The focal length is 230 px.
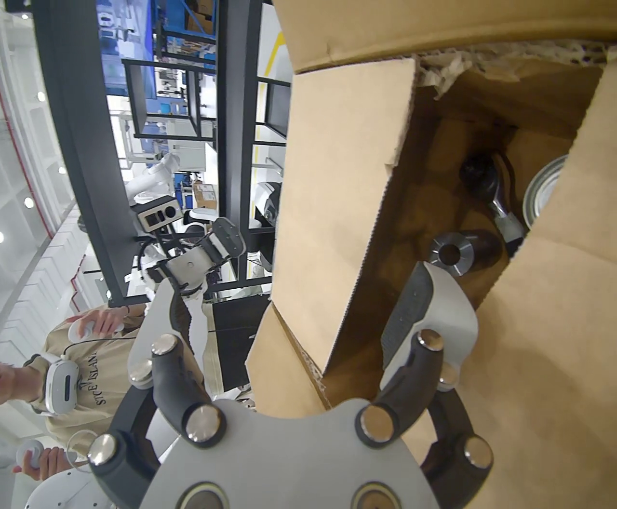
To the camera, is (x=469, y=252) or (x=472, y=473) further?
(x=469, y=252)

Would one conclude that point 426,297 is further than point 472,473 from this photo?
Yes

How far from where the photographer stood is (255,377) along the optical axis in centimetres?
30.7

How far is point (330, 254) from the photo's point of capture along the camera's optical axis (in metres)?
0.17

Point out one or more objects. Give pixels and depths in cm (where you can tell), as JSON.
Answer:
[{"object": "metal cylinder", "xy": [451, 252], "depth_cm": 19.6}, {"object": "metal tin", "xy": [542, 196]}]

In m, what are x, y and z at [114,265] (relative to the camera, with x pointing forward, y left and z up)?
(0.534, 0.438, -0.019)

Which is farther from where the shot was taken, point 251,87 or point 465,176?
point 251,87

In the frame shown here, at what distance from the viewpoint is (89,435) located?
1.953 feet

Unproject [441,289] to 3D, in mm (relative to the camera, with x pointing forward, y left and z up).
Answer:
(80, -48, -11)

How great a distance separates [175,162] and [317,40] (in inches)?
56.18

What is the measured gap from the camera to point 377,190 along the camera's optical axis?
0.12 meters

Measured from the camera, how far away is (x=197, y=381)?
0.07 m

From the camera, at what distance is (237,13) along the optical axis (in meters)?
0.48

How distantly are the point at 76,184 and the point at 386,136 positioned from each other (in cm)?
55.1

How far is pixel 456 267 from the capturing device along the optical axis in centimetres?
19.1

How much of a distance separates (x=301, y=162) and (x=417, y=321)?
144 millimetres

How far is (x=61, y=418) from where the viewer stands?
602mm

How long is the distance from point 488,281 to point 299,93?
8.86 inches
